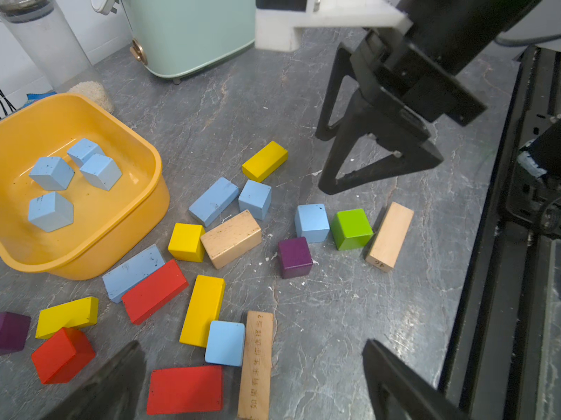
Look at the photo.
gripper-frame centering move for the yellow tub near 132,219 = Left: 12.2 cm / down: 2.6 cm
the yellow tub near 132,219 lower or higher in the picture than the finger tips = Higher
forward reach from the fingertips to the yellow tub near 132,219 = 14.8 cm
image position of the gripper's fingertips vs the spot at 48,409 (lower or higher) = Higher
